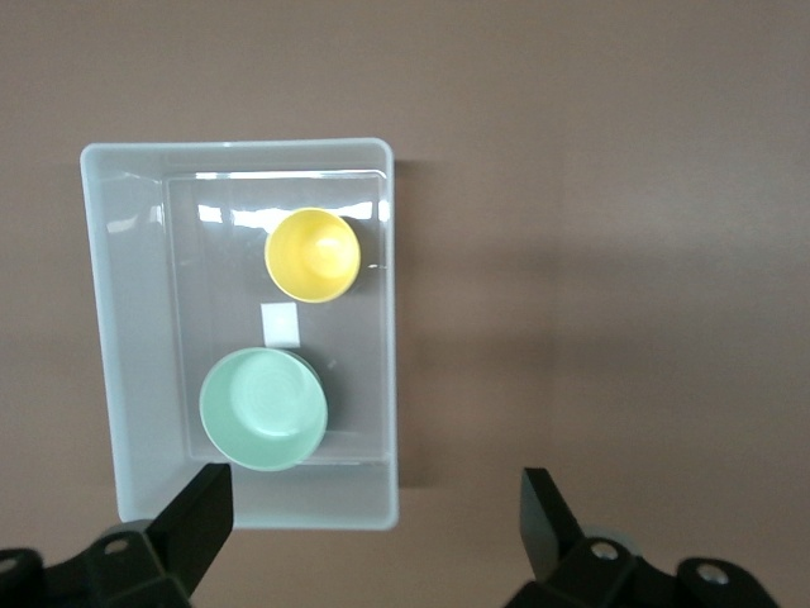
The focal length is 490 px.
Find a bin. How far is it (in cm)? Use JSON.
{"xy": [128, 317], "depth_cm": 43.6}
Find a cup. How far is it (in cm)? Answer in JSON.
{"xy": [314, 255], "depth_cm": 47.3}
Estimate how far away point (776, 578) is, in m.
0.523
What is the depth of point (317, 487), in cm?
47.6
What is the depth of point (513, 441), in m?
0.507
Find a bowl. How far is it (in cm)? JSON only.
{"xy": [263, 408], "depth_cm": 50.9}
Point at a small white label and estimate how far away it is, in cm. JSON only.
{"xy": [280, 326], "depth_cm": 49.7}
